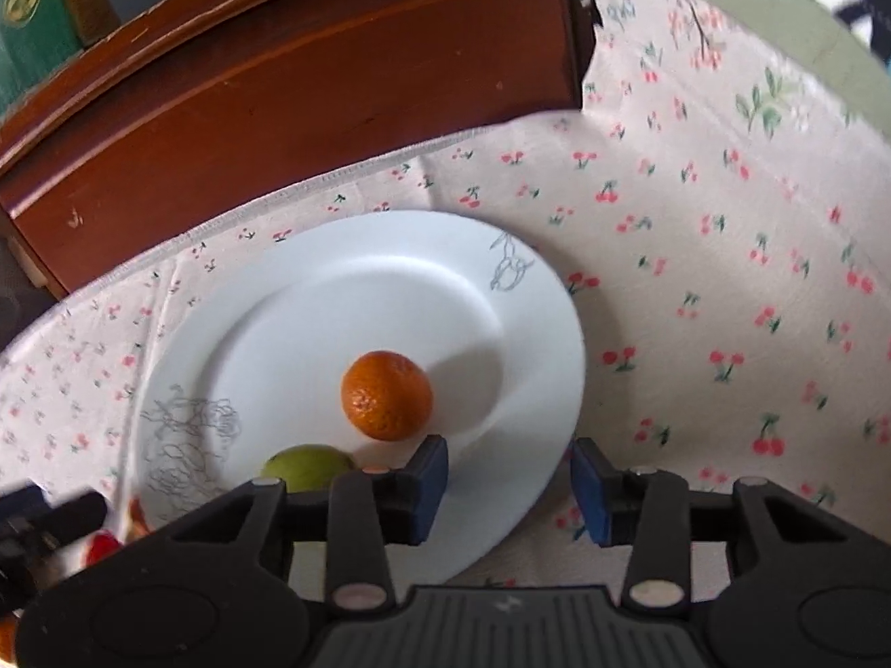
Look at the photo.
Seen from the camera, of the white plate and the orange fruit @ (387, 398) the further one is the white plate.
Side to side, the width of the orange fruit @ (387, 398) is about 1.4 inches.
The distance from the camera to the green fruit @ (308, 468) is 5.7 inches.
